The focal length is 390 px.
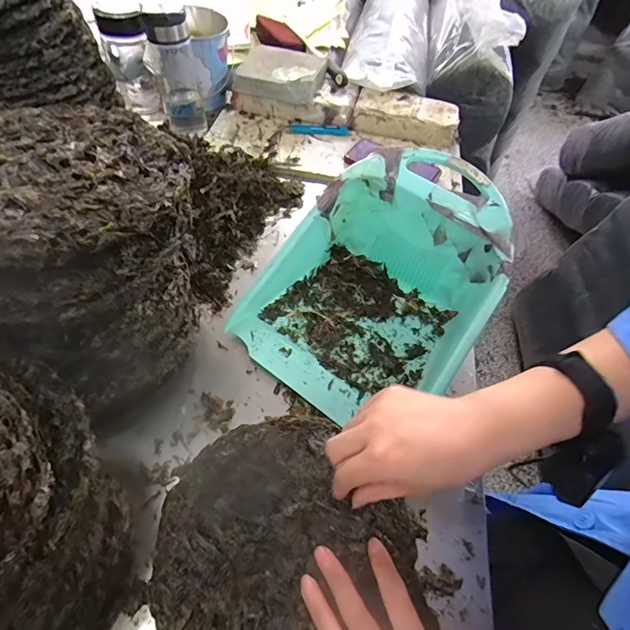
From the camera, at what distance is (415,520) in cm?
37.9

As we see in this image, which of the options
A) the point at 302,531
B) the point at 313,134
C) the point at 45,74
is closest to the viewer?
the point at 302,531

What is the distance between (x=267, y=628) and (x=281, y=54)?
914mm

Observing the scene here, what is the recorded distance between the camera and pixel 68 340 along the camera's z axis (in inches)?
12.76

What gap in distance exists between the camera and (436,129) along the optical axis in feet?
2.536

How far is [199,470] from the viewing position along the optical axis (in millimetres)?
321

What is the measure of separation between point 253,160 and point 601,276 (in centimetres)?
106.8

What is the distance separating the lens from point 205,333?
0.489 m

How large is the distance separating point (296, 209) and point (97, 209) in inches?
16.48

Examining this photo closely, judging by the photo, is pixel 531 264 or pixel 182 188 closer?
pixel 182 188

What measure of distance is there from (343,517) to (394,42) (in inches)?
39.05

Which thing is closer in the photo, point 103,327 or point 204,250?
point 103,327

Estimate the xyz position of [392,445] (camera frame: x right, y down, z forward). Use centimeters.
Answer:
(5.4, 9.1, 26.8)

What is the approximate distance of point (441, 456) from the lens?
10.54 inches

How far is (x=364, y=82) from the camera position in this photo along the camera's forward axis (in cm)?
79.2

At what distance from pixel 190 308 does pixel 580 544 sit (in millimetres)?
473

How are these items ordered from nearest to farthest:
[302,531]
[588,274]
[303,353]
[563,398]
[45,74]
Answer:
1. [563,398]
2. [302,531]
3. [303,353]
4. [45,74]
5. [588,274]

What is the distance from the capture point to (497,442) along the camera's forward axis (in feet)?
0.914

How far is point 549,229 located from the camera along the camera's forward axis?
1.993m

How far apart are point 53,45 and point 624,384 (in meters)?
0.752

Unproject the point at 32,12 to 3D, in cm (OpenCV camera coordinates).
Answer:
(-36.0, -38.6, 49.3)

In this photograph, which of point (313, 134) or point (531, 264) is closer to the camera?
point (313, 134)

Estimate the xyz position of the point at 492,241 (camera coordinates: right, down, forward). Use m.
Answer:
(0.199, -0.082, 0.433)
